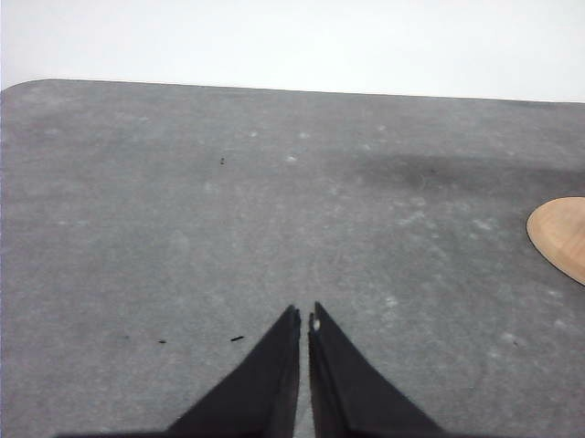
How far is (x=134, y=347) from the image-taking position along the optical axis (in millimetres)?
246

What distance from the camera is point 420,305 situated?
29.0 centimetres

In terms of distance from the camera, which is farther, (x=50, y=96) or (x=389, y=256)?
(x=50, y=96)

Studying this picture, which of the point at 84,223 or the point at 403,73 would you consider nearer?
the point at 84,223

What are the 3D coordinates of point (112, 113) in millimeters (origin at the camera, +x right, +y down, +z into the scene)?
(-256, -141, 559)

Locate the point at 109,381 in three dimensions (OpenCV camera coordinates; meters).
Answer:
(-0.106, 0.089, 0.226)

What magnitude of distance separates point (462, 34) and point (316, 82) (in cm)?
24.1

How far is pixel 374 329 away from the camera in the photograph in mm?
268

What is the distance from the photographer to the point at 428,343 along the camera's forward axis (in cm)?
26.2

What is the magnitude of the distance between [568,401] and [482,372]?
46mm

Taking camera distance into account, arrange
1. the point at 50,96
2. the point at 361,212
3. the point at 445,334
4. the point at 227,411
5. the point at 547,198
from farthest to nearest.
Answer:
the point at 50,96 → the point at 547,198 → the point at 361,212 → the point at 445,334 → the point at 227,411

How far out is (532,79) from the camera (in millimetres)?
704

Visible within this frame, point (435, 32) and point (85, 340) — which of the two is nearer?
point (85, 340)

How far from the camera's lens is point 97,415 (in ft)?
0.688

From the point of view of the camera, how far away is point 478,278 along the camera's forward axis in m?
0.318

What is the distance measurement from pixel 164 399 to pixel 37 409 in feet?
0.203

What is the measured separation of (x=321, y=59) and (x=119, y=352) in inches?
22.04

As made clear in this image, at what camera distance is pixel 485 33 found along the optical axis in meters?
0.659

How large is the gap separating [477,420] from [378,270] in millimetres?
124

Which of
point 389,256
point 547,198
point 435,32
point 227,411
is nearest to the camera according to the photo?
point 227,411

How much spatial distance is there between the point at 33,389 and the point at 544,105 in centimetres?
78.8

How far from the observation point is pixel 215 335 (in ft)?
0.840

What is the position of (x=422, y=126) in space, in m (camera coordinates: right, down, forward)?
(0.168, -0.131, 0.592)
